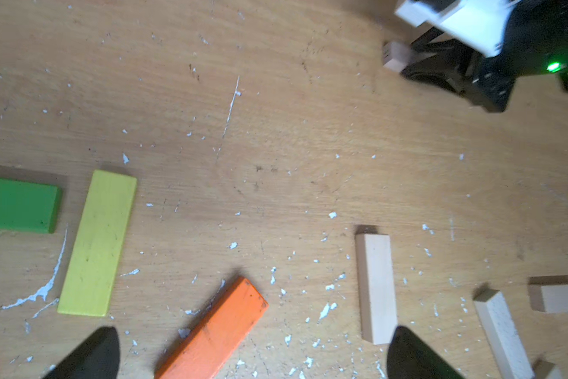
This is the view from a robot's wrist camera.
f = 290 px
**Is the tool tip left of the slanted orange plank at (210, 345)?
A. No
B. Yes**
A

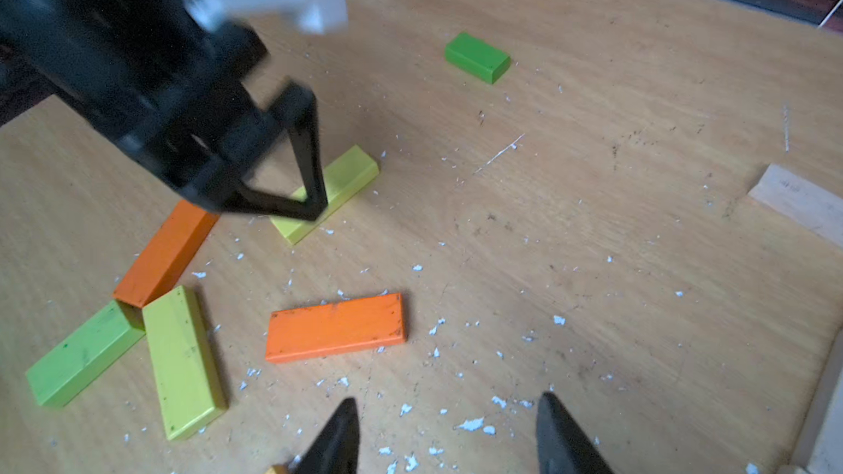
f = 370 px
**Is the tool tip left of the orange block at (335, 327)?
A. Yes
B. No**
B

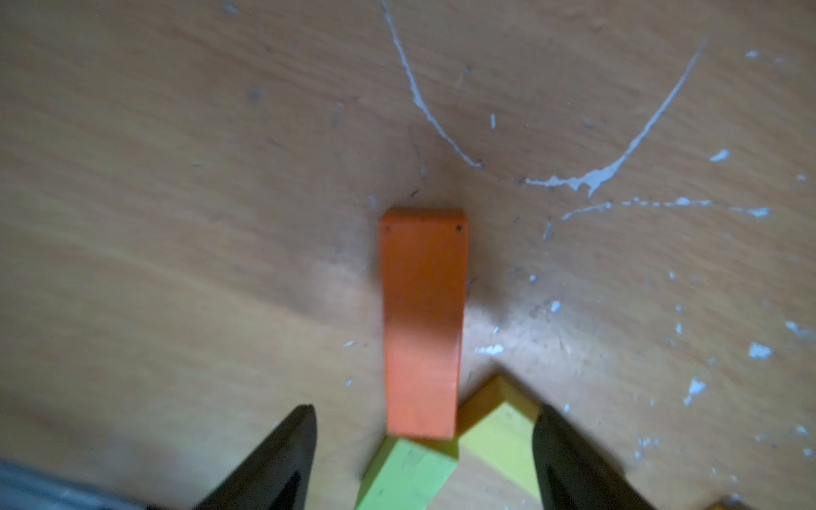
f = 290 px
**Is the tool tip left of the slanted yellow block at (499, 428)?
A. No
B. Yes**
B

